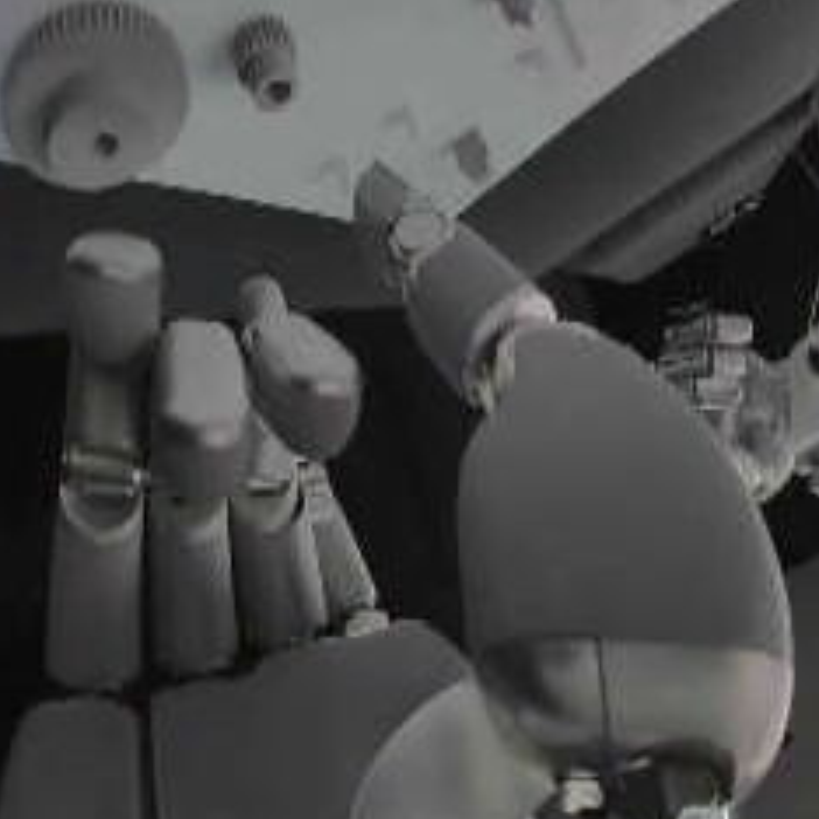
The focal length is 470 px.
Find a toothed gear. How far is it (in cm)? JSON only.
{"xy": [96, 92], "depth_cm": 11.0}
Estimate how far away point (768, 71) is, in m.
0.385
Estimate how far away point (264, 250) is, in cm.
29.0
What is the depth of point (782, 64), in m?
0.381
